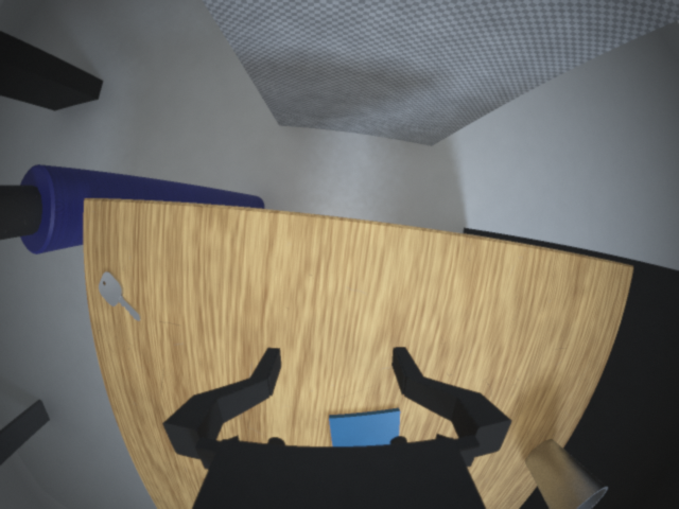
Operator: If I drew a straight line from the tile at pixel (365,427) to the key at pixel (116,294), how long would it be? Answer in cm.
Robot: 24.7 cm
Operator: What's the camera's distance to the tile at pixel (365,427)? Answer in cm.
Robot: 21.6 cm
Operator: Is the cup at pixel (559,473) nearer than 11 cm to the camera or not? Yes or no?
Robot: No
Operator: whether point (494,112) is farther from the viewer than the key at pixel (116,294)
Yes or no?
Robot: Yes
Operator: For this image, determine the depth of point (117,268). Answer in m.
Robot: 0.191 m
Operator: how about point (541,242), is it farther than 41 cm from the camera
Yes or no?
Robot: Yes
